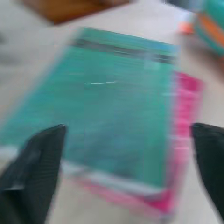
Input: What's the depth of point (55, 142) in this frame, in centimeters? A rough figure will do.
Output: Approximately 8 centimeters.
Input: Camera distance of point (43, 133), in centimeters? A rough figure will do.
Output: 8 centimeters.
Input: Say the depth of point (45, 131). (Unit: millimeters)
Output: The camera is 85 millimeters from point (45, 131).
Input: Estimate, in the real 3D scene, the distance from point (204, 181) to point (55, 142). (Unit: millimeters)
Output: Straight line: 71 millimeters.
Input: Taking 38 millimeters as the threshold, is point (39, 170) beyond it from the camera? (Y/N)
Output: Y
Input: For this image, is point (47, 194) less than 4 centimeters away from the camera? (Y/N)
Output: N
